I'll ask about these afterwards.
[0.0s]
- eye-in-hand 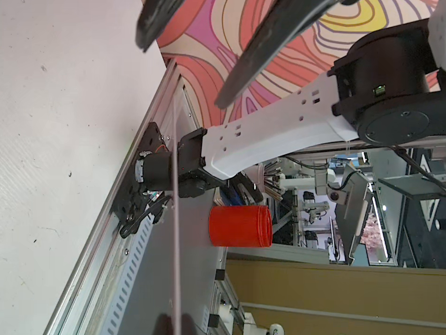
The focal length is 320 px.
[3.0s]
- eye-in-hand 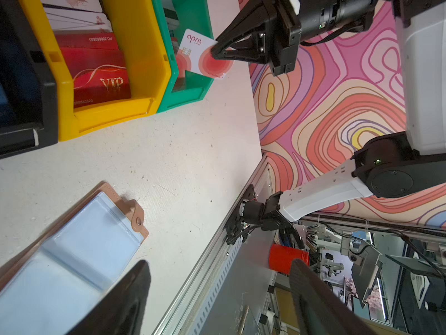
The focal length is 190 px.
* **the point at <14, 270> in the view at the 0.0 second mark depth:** 29 centimetres.
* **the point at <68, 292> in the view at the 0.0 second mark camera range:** 36 centimetres.
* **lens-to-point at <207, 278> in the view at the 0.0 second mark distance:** 83 centimetres.
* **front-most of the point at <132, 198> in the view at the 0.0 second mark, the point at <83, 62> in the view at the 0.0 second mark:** The point at <83, 62> in the view at the 0.0 second mark.
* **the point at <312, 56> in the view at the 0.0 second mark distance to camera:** 70 centimetres.
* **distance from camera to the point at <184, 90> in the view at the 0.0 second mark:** 77 centimetres.
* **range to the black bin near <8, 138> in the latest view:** 14 centimetres.
